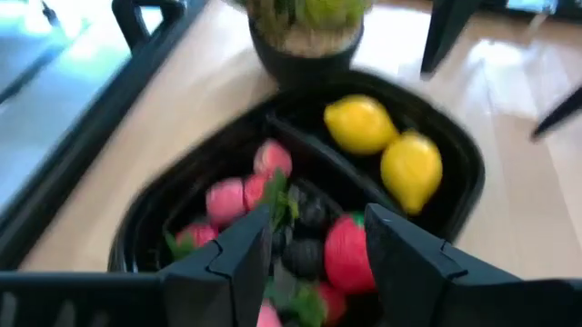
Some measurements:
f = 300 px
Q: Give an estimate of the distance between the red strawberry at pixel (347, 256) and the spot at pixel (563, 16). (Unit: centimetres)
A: 45.3 centimetres
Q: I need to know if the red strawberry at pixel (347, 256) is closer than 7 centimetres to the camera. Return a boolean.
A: false
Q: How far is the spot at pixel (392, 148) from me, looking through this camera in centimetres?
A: 22.6 centimetres
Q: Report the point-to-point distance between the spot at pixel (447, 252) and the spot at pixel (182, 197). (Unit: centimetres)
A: 16.4 centimetres
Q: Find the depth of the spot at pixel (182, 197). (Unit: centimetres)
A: 19.1 centimetres
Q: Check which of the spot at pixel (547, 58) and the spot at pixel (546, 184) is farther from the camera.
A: the spot at pixel (547, 58)
